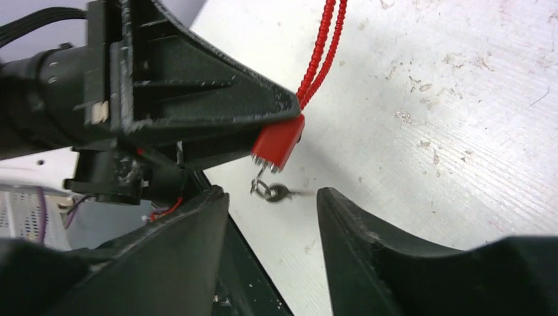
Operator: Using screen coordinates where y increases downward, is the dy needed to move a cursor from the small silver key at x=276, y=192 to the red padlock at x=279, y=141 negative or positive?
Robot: negative
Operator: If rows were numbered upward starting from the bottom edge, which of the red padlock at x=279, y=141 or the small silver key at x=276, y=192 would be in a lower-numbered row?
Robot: the small silver key
